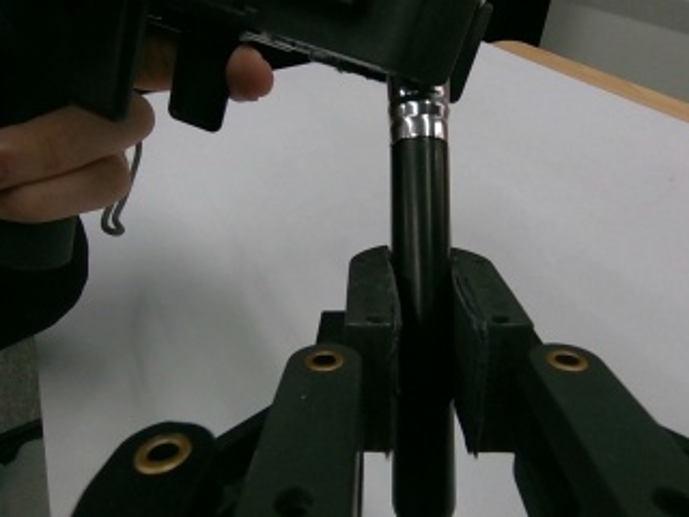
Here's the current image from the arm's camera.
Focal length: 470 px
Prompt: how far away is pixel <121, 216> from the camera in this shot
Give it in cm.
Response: Depth: 31.3cm.

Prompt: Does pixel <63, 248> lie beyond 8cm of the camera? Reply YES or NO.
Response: YES

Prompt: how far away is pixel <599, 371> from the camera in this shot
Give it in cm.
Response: It's 6.6cm away.

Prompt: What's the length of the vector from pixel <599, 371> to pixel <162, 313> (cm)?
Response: Straight line: 22.3cm.

